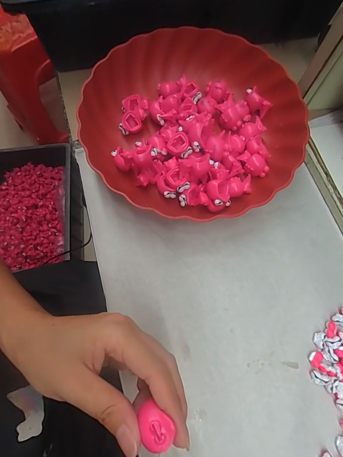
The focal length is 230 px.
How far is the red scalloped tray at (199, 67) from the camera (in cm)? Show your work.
Opposite edges: (78, 126), (309, 126)
Actual size ≈ 27.0 cm
Size in the image = 309 − 78 = 231 px
Depth = focal length × actual size ÷ size in the image = 230 × 27.0 ÷ 231 = 26.9 cm
